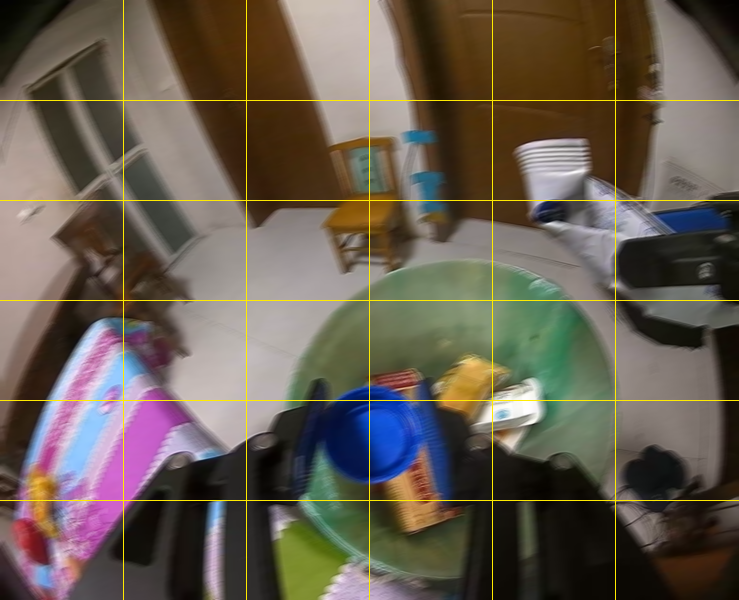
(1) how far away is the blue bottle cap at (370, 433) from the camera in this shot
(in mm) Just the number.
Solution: 101
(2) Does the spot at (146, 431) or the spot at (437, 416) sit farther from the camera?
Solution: spot at (146, 431)
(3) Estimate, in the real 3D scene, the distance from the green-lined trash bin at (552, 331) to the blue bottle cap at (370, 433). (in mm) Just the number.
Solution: 190
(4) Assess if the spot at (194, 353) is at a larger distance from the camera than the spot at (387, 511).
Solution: yes
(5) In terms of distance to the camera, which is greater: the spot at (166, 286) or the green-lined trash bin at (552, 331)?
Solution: spot at (166, 286)
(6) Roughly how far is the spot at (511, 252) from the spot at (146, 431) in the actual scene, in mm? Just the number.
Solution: 1316
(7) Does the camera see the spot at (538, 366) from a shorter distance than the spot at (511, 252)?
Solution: yes
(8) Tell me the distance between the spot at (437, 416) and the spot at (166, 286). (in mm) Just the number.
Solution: 2149
